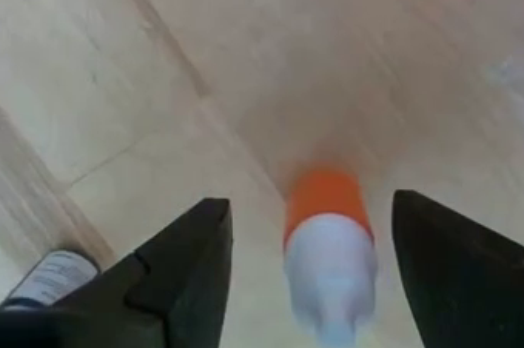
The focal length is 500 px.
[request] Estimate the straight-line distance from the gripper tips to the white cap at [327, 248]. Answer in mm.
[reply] about 19 millimeters
